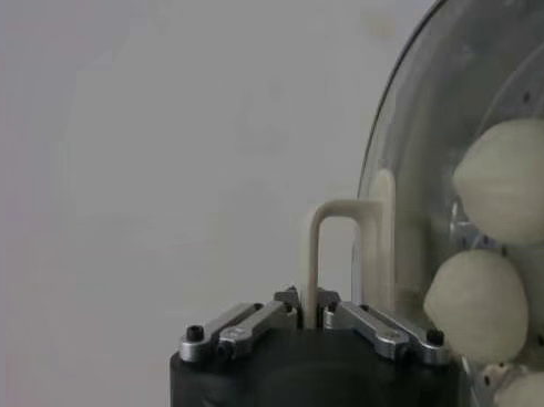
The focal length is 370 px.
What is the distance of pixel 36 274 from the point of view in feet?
1.553

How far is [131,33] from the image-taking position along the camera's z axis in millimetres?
547

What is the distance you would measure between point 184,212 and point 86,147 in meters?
0.162

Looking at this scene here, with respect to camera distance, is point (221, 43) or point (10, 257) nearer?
point (10, 257)

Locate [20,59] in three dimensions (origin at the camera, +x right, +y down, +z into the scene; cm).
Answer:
(-35.3, -20.3, 53.1)

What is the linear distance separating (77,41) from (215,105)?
22.2 centimetres

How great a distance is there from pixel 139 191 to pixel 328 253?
26.4 centimetres

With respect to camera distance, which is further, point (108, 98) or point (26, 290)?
point (108, 98)

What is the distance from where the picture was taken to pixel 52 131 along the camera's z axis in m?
0.511

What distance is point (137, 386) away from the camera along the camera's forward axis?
443 millimetres

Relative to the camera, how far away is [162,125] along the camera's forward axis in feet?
1.691

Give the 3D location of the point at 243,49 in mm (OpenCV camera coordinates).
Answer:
(-42, -229, 547)

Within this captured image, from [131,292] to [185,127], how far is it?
23.0 cm

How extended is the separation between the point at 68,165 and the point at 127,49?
18.8cm

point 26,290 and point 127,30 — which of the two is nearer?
point 26,290

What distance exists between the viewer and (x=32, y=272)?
1.555 ft

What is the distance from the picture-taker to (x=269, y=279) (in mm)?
467

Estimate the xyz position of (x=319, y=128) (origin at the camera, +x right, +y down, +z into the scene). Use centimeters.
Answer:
(6.8, -10.6, 51.8)

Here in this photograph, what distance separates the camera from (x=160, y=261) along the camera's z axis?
1.561ft

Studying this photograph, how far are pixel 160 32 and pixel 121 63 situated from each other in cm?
7.4

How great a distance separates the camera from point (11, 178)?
495 millimetres
